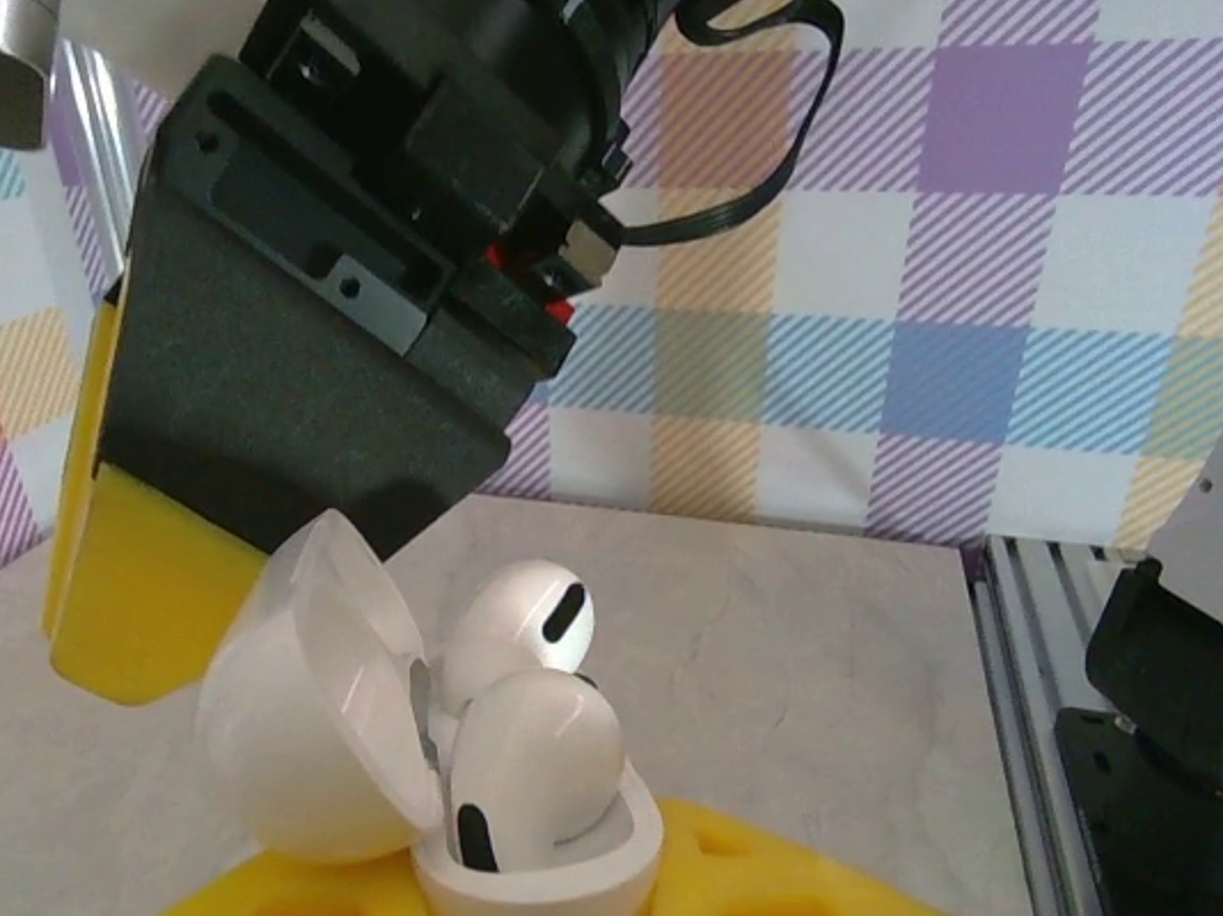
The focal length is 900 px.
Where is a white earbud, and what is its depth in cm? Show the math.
Location: (534, 772)
Opposite edges: (447, 770), (624, 770)
Span in pixels = 624 - 447 = 177 px
Actual span ≈ 1.5 cm
Distance from the camera = focal length · actual span / span in pixels = 900 · 1.5 / 177 = 7.6 cm
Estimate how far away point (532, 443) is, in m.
0.779
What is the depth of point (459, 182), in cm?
11.7
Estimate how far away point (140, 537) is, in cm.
11.4
